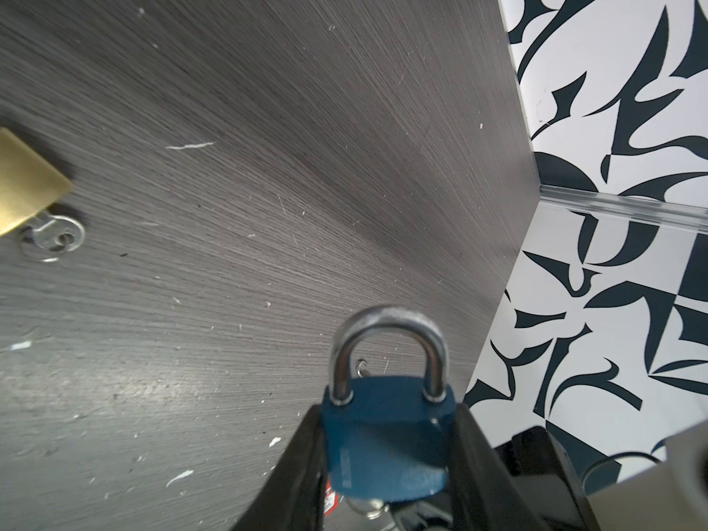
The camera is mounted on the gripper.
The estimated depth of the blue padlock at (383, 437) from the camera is 8 centimeters.
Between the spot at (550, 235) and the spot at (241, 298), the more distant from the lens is the spot at (550, 235).
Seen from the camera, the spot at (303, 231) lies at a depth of 24 centimeters.
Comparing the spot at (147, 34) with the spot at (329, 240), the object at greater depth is the spot at (329, 240).
